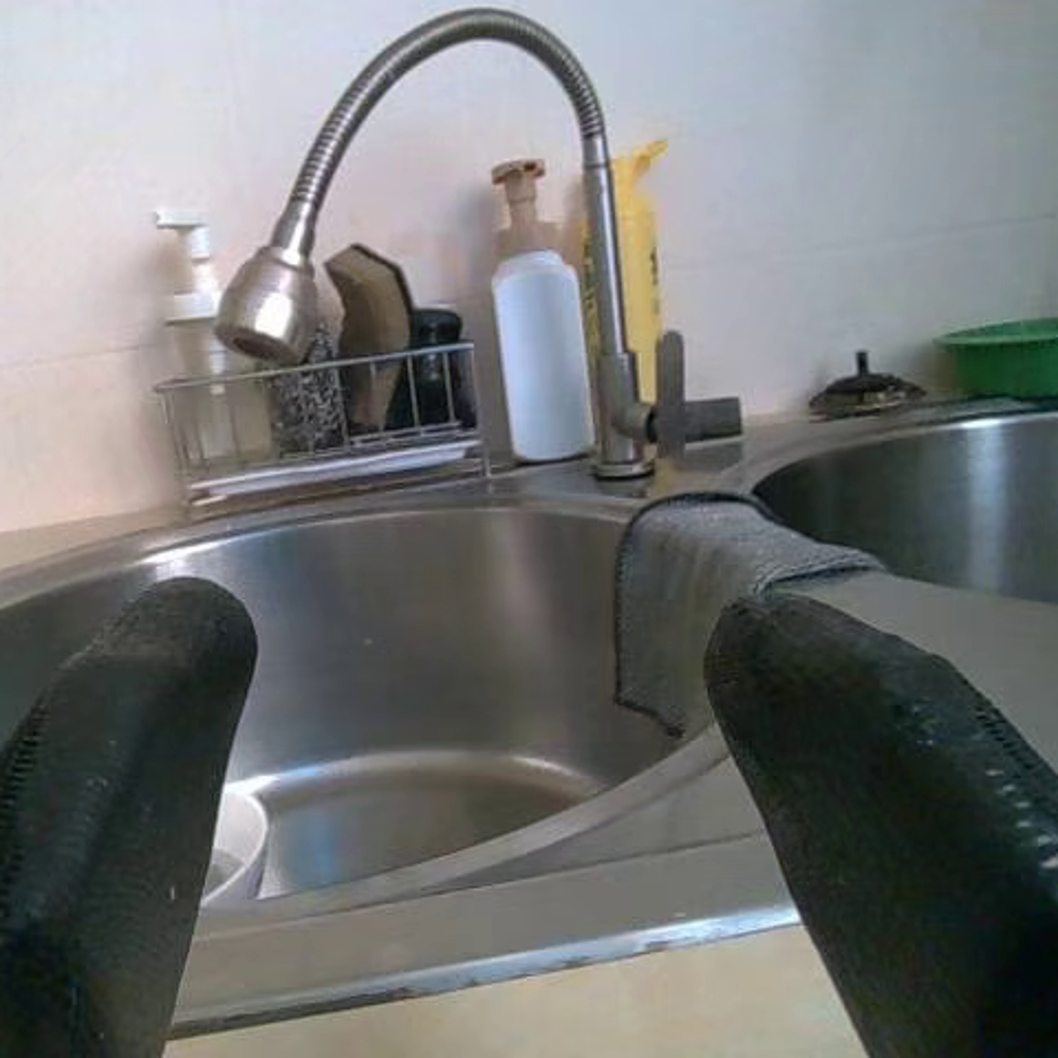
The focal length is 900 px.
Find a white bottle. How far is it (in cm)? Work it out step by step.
Location: (536, 287)
Edge pixels: (520, 162), (556, 460)
Apparent span = sqrt((556 - 520)^2 + (460 - 162)^2) = 300 px
True span: about 19.2 cm
Distance from the camera = focal length * true span / apparent span = 900 * 19.2 / 300 = 57.6 cm
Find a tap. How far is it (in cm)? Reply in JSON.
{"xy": [267, 318], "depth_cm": 37.4}
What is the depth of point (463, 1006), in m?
0.15
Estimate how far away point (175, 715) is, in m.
0.08
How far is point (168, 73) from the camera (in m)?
0.58
